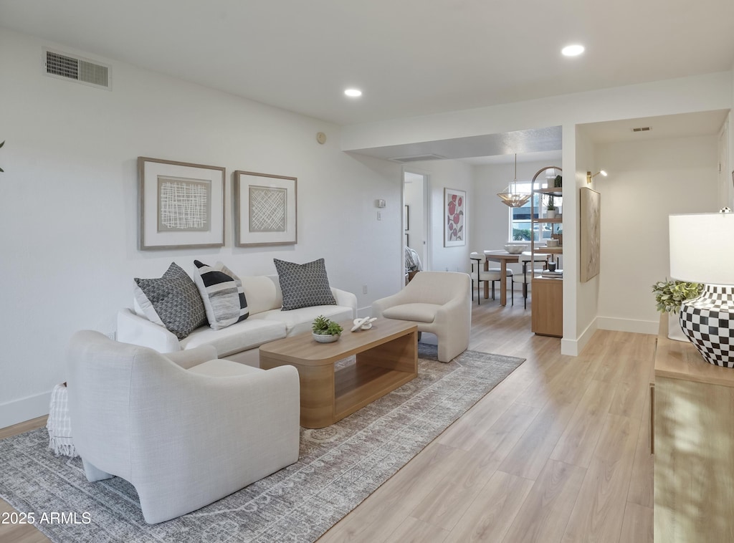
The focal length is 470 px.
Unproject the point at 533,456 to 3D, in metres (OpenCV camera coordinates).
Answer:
(0.89, 0.98, 2.49)

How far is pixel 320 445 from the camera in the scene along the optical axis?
2633 millimetres

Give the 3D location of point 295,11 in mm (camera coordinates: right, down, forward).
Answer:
(-410, -1498, 2699)

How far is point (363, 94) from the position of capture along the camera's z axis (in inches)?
172

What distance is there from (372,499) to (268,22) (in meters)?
2.72

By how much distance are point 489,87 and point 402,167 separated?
2.82 meters

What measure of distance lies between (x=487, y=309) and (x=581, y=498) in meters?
5.14

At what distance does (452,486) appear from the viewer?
2217 mm

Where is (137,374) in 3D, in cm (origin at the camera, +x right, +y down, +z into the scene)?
(-87, 39, 179)

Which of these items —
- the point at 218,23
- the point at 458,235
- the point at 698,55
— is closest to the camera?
the point at 218,23

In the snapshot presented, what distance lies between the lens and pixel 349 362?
4.23 metres

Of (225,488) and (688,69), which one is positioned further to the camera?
(688,69)

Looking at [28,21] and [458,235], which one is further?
[458,235]

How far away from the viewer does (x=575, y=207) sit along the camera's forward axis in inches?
173

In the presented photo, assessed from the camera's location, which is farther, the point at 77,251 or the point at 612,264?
the point at 612,264

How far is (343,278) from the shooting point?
229 inches

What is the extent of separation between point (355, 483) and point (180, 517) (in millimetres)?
773

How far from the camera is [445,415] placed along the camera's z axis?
304 centimetres

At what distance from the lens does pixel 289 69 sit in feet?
12.1

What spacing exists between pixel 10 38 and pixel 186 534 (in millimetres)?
3190

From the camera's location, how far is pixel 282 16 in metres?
2.77

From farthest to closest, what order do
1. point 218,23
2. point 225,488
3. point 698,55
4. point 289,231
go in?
point 289,231 > point 698,55 > point 218,23 > point 225,488

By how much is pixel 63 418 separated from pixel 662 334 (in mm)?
3060
